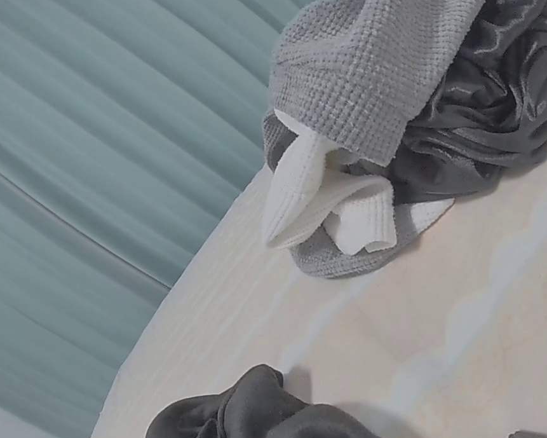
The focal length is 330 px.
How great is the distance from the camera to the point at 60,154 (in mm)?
1403

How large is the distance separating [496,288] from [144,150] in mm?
1502

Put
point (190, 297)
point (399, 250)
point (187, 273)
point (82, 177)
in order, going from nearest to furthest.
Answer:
1. point (399, 250)
2. point (190, 297)
3. point (187, 273)
4. point (82, 177)

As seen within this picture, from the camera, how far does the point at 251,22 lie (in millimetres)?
1285

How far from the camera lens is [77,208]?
1.479 m

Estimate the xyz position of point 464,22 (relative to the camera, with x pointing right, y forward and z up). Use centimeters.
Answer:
(7.4, 11.7, 8.7)

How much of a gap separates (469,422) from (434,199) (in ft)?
0.348

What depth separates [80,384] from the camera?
1794mm

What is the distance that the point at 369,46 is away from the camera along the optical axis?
11.2 centimetres

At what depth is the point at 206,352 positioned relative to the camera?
1.112 feet

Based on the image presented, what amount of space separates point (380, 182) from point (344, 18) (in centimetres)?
7.7

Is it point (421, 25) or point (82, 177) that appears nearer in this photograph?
point (421, 25)

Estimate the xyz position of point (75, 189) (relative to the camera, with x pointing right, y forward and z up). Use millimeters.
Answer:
(-899, 1454, 156)

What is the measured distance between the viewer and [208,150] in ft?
4.697

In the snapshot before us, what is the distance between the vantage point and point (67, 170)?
4.674 ft

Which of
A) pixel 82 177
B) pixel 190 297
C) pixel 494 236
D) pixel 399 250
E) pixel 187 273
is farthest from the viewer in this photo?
pixel 82 177

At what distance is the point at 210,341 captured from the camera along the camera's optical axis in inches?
13.81

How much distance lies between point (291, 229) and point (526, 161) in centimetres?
12.2

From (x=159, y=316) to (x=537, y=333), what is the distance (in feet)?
3.600

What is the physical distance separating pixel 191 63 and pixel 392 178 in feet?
4.519

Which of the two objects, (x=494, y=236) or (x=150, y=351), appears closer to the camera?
(x=494, y=236)

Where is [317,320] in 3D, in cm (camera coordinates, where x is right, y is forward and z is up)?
(2.5, 18.7, -5.9)

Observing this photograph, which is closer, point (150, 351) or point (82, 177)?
point (150, 351)
